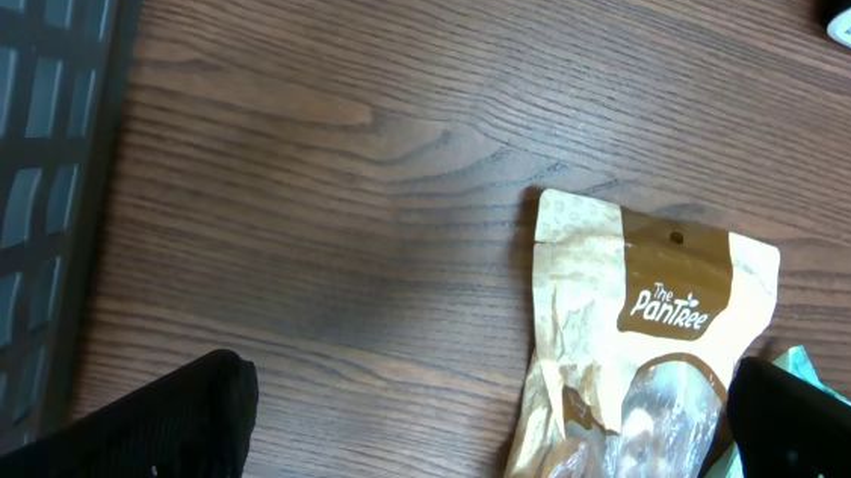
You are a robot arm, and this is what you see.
Q1. How far away along the pointing direction is the tan Pantree pouch at pixel (656, 286) from the gripper fingertips? Give it in centimetres. Round it.
A1. approx. 12 cm

Q2. How far should the hand move laterally to line up with the tan Pantree pouch at pixel (656, 286)? Give it in centimetres. Round it.
A2. right 8 cm

